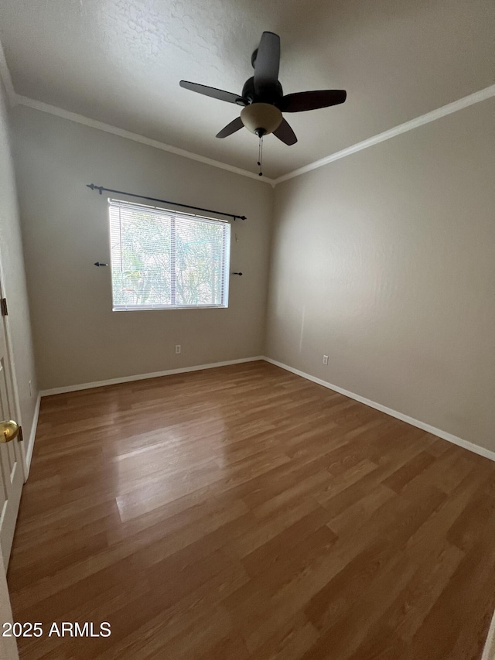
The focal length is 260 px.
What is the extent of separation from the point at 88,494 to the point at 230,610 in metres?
1.00

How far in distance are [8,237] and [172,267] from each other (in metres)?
1.65

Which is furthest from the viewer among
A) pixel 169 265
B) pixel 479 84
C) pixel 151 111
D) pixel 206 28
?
pixel 169 265

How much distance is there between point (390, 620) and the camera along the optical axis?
39.4 inches

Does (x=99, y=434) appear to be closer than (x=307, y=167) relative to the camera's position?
Yes

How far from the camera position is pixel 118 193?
2764 mm

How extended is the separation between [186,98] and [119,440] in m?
2.88

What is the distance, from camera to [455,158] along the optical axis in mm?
2074

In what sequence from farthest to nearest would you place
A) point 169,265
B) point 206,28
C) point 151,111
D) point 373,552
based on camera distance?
1. point 169,265
2. point 151,111
3. point 206,28
4. point 373,552

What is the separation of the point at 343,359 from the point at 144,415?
226cm

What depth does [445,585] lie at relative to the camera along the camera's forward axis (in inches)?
44.8

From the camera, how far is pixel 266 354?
430 centimetres

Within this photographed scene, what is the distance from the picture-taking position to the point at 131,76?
196cm

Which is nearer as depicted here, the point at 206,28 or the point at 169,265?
the point at 206,28

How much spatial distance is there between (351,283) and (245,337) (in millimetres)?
1792

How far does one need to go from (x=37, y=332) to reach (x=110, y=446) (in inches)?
58.8

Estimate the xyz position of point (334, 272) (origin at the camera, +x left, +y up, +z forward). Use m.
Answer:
(-1.06, 0.70, 3.11)

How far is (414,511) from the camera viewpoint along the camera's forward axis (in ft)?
4.90

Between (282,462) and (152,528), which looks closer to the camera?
(152,528)

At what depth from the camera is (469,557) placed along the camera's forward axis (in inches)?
49.6

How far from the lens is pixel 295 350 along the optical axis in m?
3.72

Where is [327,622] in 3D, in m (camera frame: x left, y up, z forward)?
(-0.31, -1.12, 0.98)

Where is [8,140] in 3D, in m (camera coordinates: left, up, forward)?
(1.85, 1.47, 1.98)
